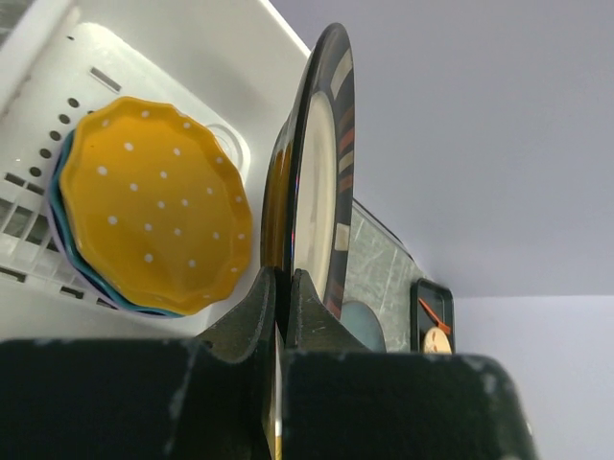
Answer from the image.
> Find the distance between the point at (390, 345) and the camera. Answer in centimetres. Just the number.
78
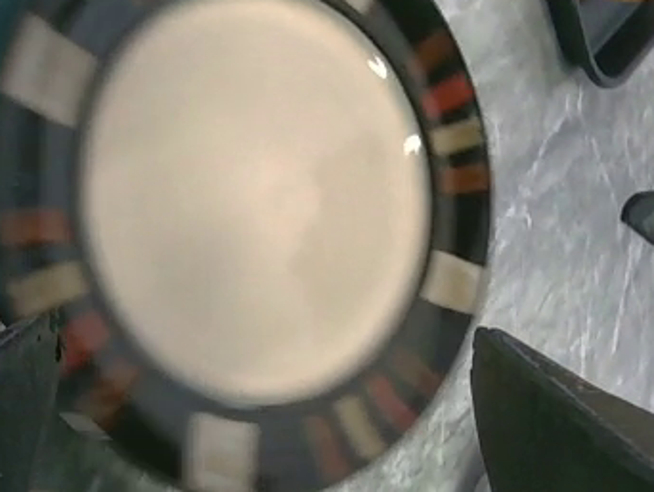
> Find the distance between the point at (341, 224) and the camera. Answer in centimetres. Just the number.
31
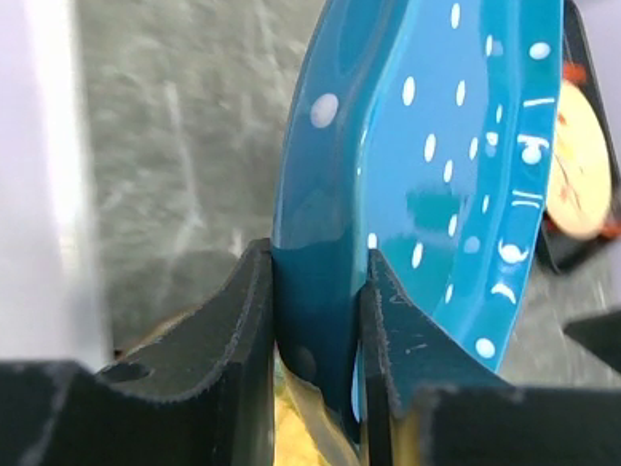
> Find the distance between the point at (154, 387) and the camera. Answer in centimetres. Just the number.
7
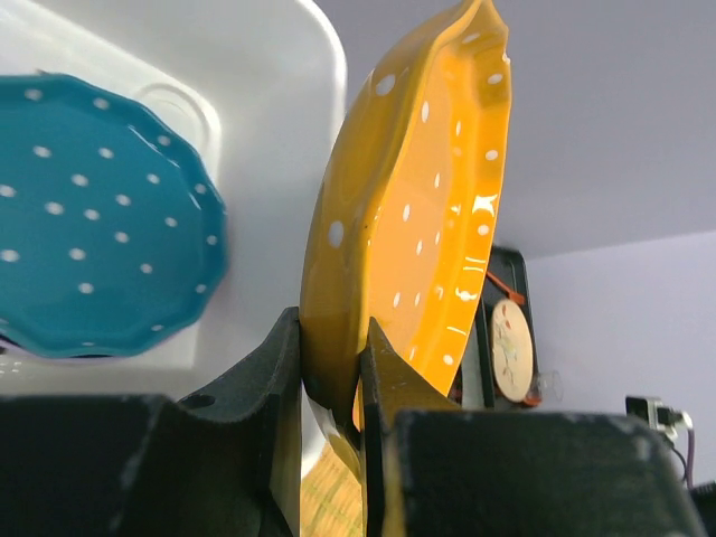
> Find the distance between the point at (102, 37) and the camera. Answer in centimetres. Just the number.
35
